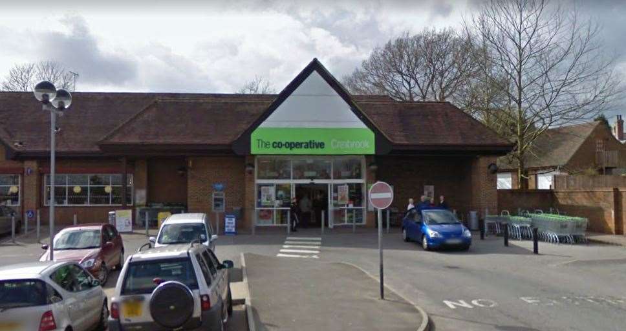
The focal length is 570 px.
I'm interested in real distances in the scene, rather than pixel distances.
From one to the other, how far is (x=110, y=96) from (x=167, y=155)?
9267 millimetres

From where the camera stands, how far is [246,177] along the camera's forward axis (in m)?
26.4

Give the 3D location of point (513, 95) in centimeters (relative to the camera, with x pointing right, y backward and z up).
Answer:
(1221, -3475, 427)

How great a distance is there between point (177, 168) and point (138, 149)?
410 centimetres

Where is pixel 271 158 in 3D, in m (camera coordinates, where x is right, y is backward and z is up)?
(-1.96, -27.31, 0.32)

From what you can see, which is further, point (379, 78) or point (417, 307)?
point (379, 78)

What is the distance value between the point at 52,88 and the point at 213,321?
7.10 metres

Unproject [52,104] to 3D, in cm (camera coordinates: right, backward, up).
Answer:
(-577, -1267, 136)

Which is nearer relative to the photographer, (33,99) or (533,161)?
(33,99)

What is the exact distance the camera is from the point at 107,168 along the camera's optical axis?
29.2 meters

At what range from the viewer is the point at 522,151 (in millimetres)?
35781

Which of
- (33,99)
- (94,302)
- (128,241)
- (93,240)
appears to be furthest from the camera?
(33,99)

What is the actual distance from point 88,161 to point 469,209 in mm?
19482

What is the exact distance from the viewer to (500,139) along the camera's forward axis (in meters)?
27.4

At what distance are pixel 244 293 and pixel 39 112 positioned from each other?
24160 mm

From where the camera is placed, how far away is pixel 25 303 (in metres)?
7.47

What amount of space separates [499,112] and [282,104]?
16966 mm

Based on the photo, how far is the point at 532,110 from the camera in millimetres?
34562

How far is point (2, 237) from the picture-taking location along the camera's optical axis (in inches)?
984

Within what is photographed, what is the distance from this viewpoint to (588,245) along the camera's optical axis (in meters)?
22.5

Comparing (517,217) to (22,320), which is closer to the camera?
(22,320)

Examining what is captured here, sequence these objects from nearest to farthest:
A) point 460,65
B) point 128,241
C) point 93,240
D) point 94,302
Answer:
point 94,302
point 93,240
point 128,241
point 460,65

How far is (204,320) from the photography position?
764 centimetres
